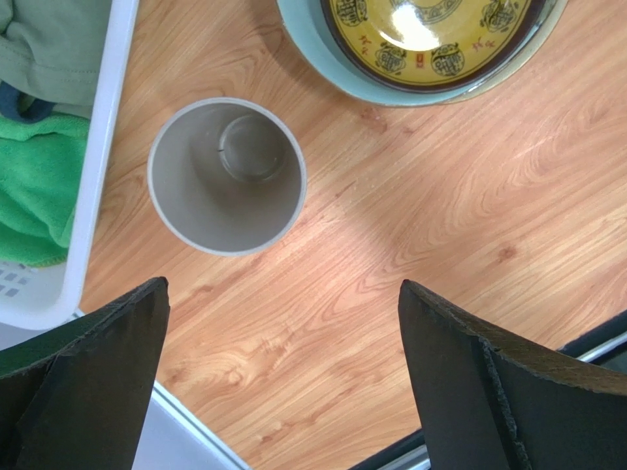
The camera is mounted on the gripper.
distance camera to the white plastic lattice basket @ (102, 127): 23.9 cm
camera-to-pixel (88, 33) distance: 25.7 cm
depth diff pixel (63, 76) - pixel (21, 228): -4.7 cm
